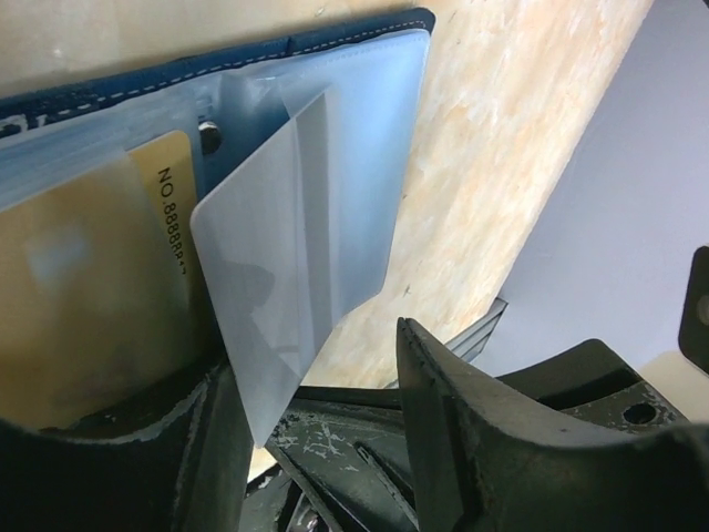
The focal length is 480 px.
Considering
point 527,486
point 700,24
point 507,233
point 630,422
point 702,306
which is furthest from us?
point 700,24

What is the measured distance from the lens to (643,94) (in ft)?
1.616

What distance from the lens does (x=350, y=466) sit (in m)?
0.151

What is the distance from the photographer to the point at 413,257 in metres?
0.251

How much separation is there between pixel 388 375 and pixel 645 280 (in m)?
0.342

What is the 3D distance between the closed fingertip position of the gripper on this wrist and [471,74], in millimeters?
123

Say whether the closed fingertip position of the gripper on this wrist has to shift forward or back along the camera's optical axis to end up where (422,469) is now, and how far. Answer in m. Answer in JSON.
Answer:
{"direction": "back", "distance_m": 0.043}

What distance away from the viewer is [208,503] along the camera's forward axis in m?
0.084

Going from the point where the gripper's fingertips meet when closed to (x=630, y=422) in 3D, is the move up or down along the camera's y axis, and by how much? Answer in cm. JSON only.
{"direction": "down", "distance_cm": 2.4}

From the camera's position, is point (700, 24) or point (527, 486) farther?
point (700, 24)

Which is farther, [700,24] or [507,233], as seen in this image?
[700,24]

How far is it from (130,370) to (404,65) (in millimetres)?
101

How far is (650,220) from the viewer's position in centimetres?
50.2

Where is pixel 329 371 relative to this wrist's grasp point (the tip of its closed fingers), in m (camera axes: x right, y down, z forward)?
(-0.003, 0.031, 0.079)

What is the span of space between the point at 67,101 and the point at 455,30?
0.454 ft

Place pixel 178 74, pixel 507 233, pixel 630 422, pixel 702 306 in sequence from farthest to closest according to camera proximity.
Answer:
pixel 507 233 > pixel 702 306 > pixel 630 422 > pixel 178 74

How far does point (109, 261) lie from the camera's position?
83mm

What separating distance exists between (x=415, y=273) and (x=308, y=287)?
0.139 m

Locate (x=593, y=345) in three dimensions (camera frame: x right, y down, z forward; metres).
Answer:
(0.083, 0.028, 0.172)

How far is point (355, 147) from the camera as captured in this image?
126mm

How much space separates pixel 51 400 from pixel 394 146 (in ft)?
0.360

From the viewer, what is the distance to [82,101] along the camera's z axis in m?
0.068

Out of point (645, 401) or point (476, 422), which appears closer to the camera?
point (476, 422)

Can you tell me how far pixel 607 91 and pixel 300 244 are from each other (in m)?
0.505

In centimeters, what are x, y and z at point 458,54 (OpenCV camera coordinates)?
(3.8, -7.8, 17.8)

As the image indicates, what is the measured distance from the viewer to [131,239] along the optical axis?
0.273 ft

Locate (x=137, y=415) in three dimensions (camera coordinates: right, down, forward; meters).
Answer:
(-0.034, 0.024, 0.073)
